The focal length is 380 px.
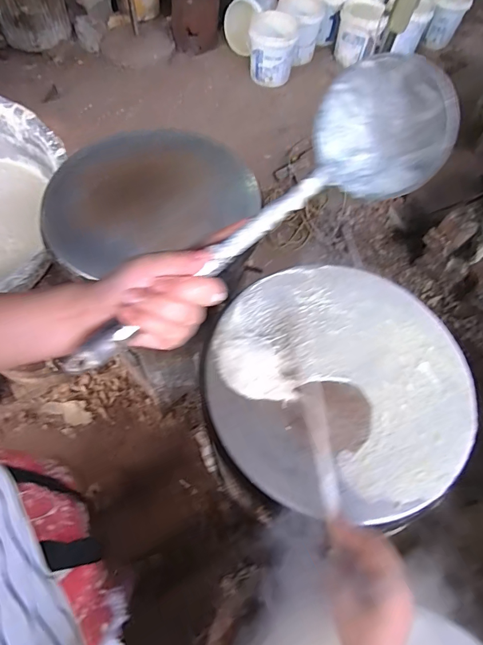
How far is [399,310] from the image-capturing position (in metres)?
0.594

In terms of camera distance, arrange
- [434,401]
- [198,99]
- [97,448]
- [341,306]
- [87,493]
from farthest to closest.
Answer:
1. [198,99]
2. [97,448]
3. [87,493]
4. [341,306]
5. [434,401]

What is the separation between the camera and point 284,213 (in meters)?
0.299

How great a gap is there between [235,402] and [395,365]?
23.2 centimetres

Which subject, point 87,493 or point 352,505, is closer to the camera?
point 352,505

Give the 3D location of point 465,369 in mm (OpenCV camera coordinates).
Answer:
(327, 68, 561)

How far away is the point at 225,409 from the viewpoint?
1.670 ft

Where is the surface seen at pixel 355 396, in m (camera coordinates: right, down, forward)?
(0.154, 0.099, 0.518)

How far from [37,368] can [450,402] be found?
3.464 ft

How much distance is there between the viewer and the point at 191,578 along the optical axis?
106.2 centimetres

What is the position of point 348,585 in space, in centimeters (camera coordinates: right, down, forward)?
(10.2, 25.0, 36.6)

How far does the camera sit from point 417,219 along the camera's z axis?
1693mm

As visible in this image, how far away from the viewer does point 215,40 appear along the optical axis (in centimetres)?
229.1

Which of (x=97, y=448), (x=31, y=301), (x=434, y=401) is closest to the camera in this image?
(x=31, y=301)

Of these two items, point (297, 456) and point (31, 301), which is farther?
point (297, 456)

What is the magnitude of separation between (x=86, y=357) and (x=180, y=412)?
97.4 cm

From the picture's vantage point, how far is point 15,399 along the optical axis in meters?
1.309

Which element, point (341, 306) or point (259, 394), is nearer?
point (259, 394)

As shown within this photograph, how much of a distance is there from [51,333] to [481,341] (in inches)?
60.03

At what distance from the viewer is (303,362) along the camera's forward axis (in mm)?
536

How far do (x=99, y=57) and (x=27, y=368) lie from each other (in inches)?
81.74

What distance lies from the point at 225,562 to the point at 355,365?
0.817 meters

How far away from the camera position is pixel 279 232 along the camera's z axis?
1.706 meters
